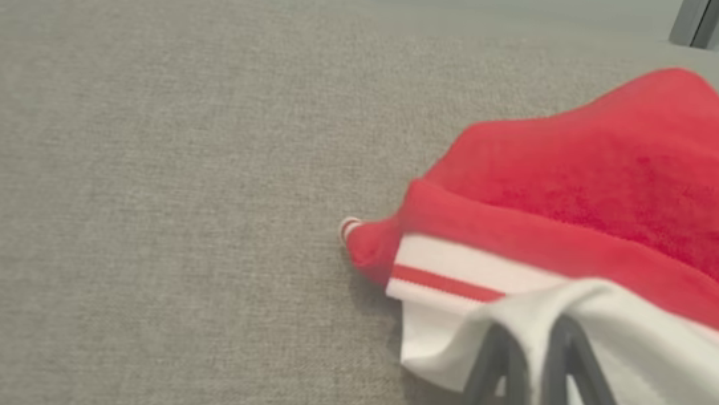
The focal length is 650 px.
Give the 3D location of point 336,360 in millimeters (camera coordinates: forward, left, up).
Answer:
(171, 6, -40)

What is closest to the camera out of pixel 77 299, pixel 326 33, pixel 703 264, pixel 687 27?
pixel 703 264

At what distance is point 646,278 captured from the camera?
0.151 metres

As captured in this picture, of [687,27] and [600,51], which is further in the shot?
[687,27]

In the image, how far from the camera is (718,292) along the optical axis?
148mm

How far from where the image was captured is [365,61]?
29.7 centimetres

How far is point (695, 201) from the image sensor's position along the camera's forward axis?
158 mm

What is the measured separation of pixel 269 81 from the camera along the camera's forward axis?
0.276 meters

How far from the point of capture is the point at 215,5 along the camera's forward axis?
0.333m

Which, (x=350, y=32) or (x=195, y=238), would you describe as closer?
(x=195, y=238)

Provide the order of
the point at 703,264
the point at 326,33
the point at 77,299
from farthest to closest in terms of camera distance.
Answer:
the point at 326,33 → the point at 77,299 → the point at 703,264

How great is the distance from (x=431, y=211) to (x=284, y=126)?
102mm

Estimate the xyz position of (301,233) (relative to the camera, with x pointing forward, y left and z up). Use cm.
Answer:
(20.7, 1.6, -1.0)

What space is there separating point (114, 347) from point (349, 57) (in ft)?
0.550

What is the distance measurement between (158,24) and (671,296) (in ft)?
0.803

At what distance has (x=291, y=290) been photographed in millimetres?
190

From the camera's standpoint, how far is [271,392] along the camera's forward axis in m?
0.164

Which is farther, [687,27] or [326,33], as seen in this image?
[687,27]

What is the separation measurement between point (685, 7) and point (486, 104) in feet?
1.573

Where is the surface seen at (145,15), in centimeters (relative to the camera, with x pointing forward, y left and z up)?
(31.9, 8.6, 7.7)

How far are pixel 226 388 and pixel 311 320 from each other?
2.8 centimetres

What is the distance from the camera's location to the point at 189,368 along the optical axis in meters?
0.170

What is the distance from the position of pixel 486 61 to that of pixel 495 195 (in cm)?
15.0
